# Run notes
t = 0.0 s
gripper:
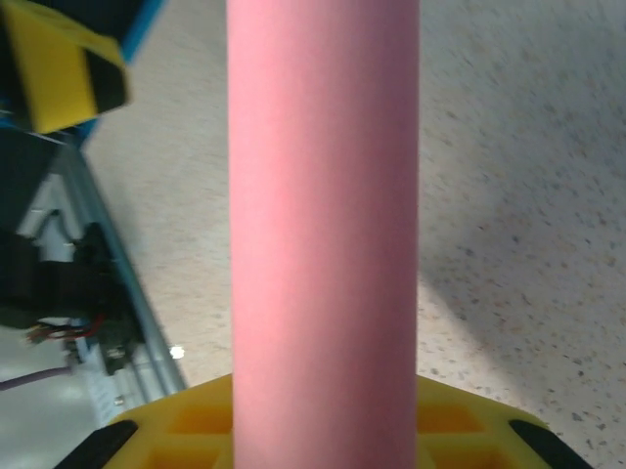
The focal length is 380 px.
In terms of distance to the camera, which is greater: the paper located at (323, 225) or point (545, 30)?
point (545, 30)
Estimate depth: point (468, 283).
0.226 m
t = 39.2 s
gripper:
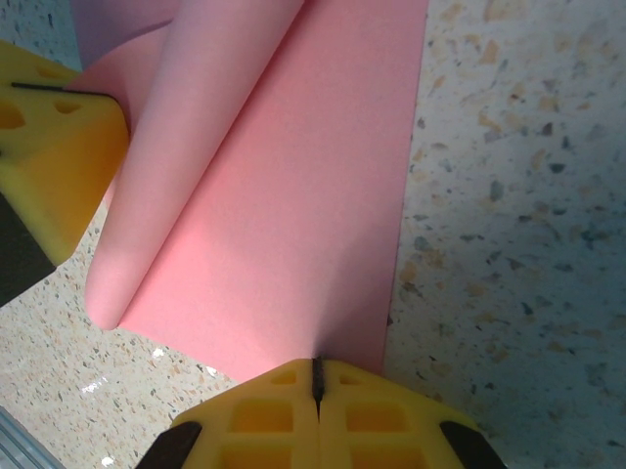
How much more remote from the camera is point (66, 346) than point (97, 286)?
0.058 m
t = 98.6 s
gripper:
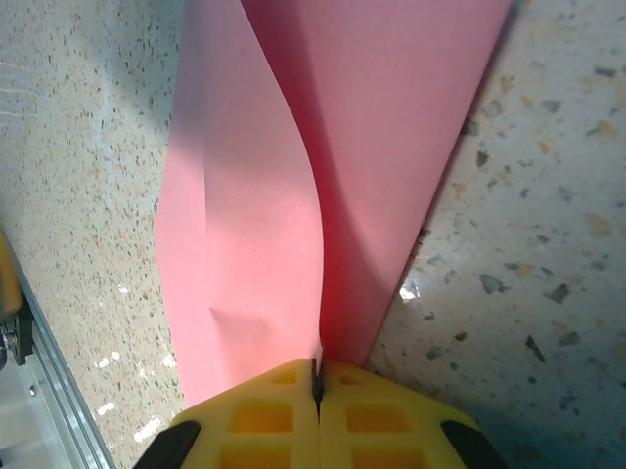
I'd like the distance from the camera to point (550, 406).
0.061 m
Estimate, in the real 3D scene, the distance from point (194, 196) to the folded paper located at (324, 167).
0.057 m
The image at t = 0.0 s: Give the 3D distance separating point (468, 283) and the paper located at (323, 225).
0.205 m
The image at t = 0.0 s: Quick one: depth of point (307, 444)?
0.043 m
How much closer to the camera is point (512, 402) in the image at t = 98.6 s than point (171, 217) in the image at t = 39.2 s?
0.030 m
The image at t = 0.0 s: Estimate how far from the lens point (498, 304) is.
0.215 m
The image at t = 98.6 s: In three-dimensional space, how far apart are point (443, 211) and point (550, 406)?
0.036 m
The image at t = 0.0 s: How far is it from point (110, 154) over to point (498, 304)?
0.516 m
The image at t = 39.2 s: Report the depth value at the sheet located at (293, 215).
0.084 m
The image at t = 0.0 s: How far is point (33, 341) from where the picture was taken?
0.405 m
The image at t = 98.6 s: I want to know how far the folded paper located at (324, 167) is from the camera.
0.081 m
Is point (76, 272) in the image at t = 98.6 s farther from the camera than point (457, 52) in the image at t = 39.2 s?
yes
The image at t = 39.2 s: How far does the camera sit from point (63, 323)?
0.167 m
